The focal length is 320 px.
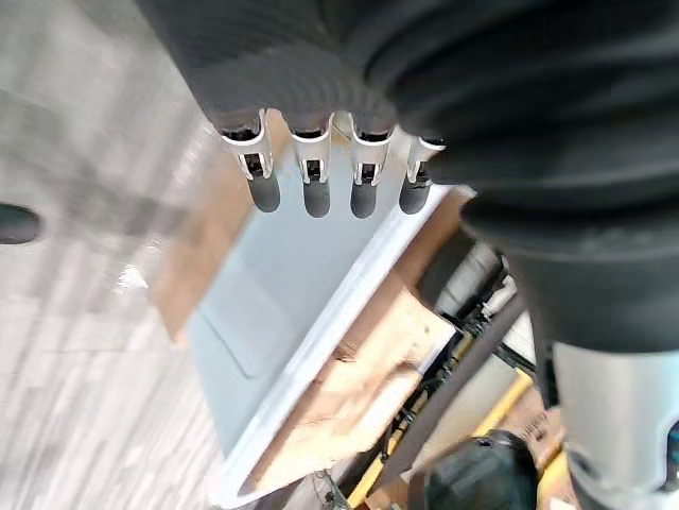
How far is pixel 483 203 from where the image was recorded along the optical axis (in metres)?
0.095

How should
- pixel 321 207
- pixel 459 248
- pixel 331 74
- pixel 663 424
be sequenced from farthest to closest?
pixel 459 248 → pixel 321 207 → pixel 663 424 → pixel 331 74

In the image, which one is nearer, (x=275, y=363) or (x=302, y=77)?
(x=302, y=77)

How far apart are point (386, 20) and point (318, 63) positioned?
16 millimetres

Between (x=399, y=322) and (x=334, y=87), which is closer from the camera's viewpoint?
(x=334, y=87)

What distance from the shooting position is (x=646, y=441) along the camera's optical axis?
0.356 feet

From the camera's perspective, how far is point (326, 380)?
16.43 inches

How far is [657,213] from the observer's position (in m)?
0.070

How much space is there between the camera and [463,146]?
8.4 cm

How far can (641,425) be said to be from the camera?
0.352 feet

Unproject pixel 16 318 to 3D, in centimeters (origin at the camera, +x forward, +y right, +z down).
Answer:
(62.0, -65.3, 9.9)

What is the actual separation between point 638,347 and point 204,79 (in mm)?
138

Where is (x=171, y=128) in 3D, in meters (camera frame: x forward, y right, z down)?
(0.595, -0.332, -0.258)

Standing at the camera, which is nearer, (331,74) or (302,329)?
(331,74)

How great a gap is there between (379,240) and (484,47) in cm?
33.0

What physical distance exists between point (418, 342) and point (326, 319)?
0.740 ft

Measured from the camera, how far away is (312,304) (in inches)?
17.29

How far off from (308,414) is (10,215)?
569 millimetres

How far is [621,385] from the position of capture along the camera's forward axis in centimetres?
10.3

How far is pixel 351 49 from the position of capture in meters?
0.069

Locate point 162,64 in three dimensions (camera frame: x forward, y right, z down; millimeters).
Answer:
(532, -312, -338)

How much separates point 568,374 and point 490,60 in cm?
10.8

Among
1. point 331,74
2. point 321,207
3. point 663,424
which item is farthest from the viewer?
point 321,207
